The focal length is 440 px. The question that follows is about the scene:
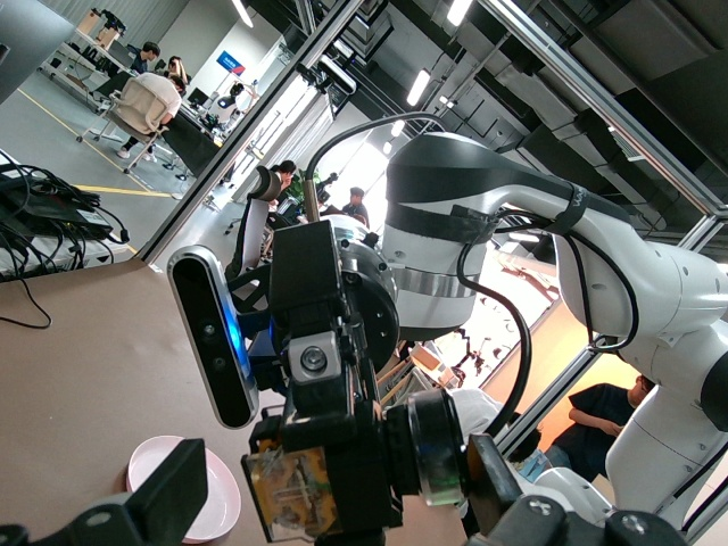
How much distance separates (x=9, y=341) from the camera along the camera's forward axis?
68.9 centimetres

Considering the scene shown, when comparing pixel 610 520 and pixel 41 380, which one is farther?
pixel 41 380

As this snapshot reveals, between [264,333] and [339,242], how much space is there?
0.289ft

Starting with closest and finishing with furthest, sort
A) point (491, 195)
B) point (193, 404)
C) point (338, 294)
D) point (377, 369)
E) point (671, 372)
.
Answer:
point (338, 294), point (377, 369), point (491, 195), point (671, 372), point (193, 404)

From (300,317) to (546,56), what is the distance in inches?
51.23

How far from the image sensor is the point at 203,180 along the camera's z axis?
1.224 m

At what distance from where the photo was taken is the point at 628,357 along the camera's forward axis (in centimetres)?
54.2

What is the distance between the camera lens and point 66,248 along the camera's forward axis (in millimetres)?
1020

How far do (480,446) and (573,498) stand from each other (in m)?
0.668

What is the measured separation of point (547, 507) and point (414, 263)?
0.287 metres

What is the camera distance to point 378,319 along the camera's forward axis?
0.268 metres

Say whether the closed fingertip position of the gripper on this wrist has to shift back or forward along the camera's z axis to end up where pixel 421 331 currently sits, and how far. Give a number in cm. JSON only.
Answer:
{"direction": "forward", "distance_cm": 22.8}

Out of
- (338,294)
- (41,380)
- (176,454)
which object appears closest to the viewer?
(176,454)

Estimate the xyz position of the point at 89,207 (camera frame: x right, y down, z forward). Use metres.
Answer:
(-0.759, -0.192, 1.193)

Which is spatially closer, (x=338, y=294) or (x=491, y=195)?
(x=338, y=294)

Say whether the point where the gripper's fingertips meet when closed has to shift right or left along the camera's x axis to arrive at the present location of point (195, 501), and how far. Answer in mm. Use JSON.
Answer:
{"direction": "left", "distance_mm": 45}

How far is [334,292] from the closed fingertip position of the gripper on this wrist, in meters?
0.058

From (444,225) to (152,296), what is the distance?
40.22 inches

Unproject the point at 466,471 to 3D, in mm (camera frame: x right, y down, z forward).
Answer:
(34, 66, 149)

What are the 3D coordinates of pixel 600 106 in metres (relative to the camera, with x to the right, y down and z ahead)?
(0.642, -0.474, 1.207)

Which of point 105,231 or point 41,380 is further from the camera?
point 105,231

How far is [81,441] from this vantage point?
2.056ft

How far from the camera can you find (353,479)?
6.00 inches

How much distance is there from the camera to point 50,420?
623mm

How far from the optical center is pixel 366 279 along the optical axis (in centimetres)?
26.4

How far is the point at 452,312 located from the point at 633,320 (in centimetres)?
20.0

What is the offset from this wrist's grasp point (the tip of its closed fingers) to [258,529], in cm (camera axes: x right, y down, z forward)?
(-17.0, 35.5, 56.1)
